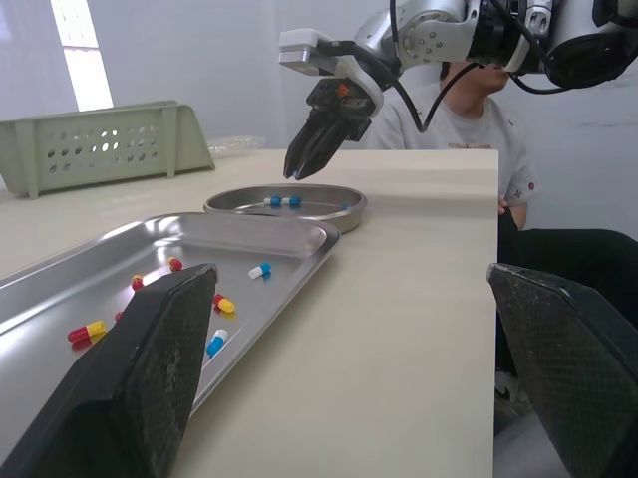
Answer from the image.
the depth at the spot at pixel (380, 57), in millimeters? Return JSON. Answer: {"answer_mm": 370}
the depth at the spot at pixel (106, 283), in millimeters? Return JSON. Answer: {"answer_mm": 299}
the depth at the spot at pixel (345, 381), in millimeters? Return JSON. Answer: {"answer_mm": 186}
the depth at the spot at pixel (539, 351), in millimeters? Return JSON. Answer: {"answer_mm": 80}
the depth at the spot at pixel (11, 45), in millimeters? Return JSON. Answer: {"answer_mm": 789}
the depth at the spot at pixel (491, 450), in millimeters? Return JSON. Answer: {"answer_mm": 148}
